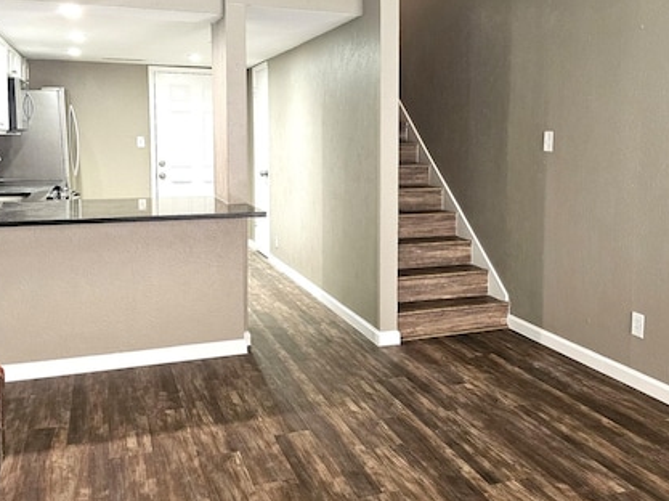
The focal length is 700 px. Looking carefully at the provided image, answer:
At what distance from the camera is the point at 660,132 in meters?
3.28

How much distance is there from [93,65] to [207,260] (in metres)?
3.95

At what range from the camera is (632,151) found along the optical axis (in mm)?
3467

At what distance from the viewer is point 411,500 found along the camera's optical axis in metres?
2.59

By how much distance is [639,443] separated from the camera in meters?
2.96

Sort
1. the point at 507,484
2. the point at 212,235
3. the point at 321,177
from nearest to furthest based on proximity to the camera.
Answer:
the point at 507,484 < the point at 212,235 < the point at 321,177

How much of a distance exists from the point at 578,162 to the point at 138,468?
2742 mm

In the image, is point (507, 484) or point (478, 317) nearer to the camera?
point (507, 484)

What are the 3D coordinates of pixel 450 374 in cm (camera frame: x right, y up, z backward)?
(64, -69, -389)

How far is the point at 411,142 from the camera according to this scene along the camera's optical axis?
5.95 metres

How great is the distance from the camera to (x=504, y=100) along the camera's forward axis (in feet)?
15.1

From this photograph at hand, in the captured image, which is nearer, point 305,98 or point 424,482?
point 424,482

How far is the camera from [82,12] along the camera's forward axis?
4101mm

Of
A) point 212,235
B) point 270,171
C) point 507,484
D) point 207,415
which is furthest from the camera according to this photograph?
point 270,171

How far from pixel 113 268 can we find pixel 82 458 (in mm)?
1314

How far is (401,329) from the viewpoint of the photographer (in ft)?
14.8

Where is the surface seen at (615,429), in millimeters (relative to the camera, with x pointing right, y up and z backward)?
(1265, -805, -3116)

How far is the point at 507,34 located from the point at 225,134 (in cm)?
198

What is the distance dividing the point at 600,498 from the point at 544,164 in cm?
222

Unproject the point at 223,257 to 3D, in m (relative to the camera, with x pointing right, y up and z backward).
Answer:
(-0.66, -0.04, -4.26)

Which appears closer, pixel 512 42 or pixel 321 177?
pixel 512 42

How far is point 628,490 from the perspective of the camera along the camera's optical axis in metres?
2.59

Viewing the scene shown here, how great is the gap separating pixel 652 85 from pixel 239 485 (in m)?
2.63
